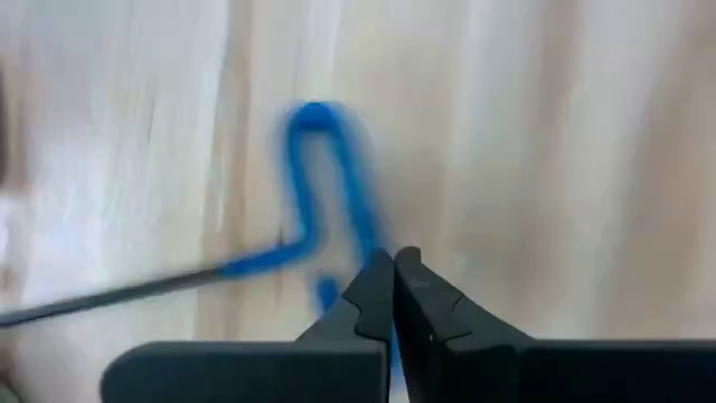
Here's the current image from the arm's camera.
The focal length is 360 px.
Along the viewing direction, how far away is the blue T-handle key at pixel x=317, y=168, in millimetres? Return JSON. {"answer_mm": 138}
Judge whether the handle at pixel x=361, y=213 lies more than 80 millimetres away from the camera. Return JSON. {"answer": true}
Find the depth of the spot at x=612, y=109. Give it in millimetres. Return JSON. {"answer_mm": 126}
